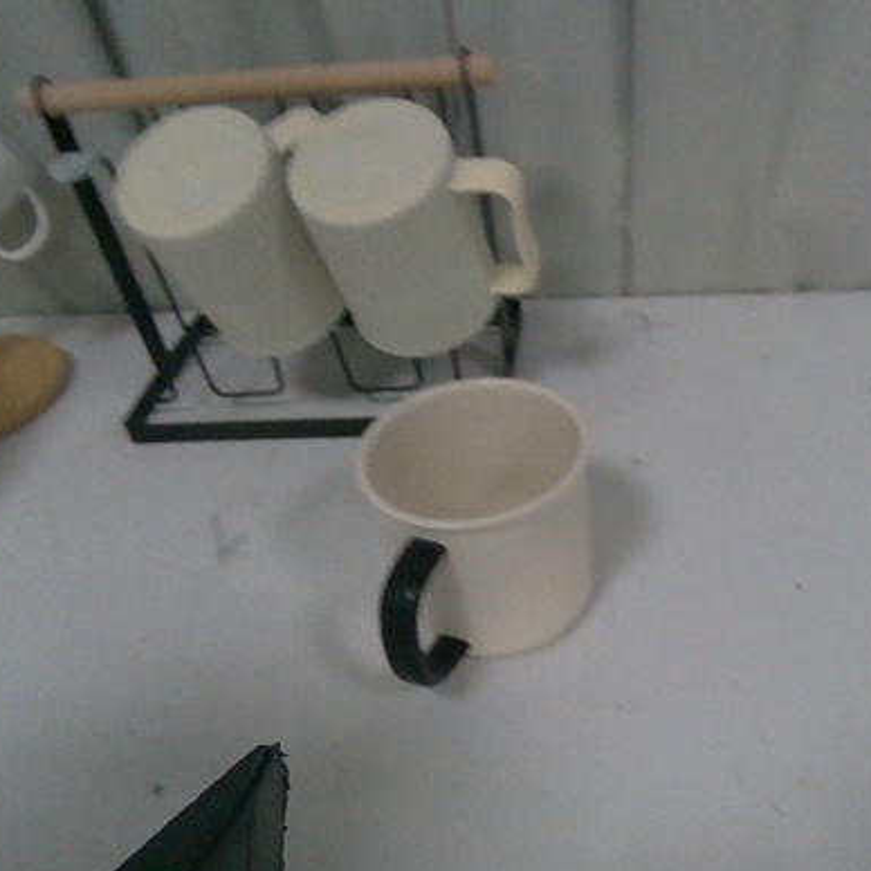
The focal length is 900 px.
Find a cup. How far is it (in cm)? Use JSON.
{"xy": [378, 185], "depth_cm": 39.1}
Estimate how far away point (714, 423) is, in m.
0.497
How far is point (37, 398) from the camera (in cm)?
55.3
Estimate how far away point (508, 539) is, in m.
0.339
